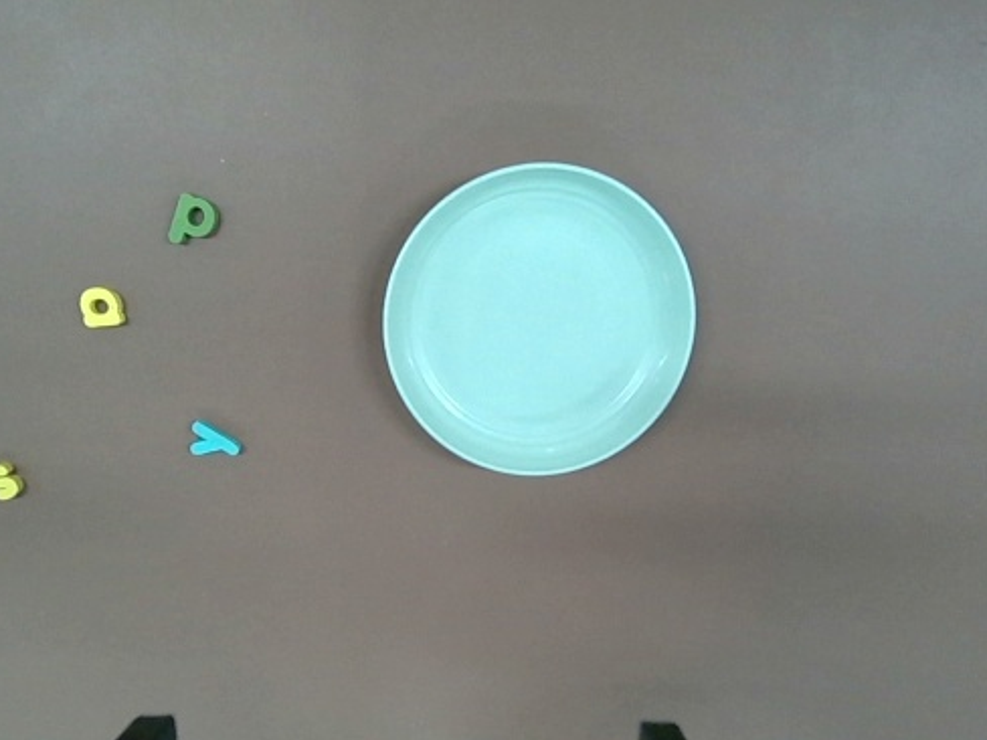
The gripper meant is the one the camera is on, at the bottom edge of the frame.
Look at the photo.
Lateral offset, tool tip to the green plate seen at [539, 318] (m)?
Right: 0.06 m.
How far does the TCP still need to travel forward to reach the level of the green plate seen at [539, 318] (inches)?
About 14 in.
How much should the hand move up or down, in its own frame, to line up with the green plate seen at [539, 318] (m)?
Up: 0.11 m.
